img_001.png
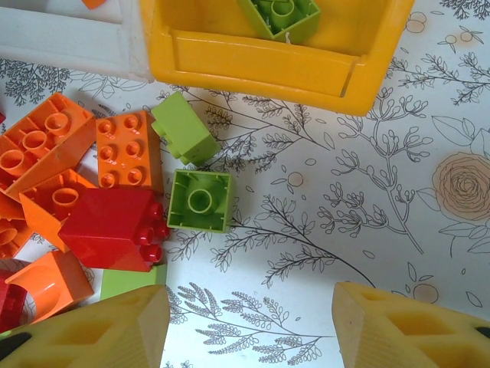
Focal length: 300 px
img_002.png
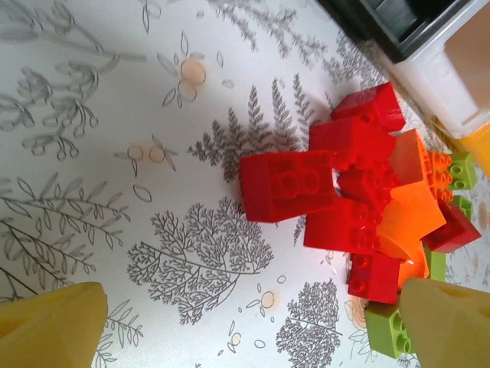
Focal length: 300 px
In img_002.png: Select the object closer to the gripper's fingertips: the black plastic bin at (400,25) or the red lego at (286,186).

The red lego

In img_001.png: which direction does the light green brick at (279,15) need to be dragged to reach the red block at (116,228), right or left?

Left

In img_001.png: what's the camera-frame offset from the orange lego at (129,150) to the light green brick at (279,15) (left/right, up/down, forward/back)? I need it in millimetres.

Right: 86 millimetres / up: 76 millimetres / back: 2 millimetres

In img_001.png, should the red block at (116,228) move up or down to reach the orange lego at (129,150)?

Up

